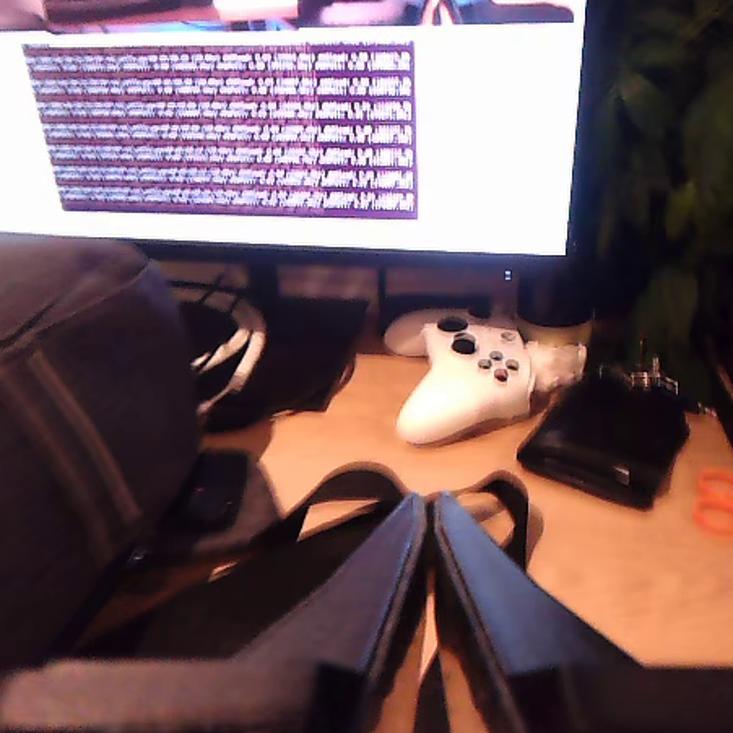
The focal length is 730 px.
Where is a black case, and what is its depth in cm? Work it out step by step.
Location: (607, 439)
Endpoints: (547, 410), (674, 458)
Size in the image = √((674 − 547)² + (458 − 410)²) = 136 px
Physical size ≈ 9.5 cm
Distance = focal length × physical size / size in the image = 730 × 9.5 / 136 = 51.0 cm
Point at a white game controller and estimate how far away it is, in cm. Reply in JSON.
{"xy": [462, 382], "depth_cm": 54.1}
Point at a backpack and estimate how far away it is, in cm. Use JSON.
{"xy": [15, 457], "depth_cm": 34.1}
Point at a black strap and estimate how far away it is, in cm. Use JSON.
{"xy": [358, 514], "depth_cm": 46.1}
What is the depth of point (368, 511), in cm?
46.3
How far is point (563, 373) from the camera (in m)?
0.573
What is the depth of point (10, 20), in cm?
48.5
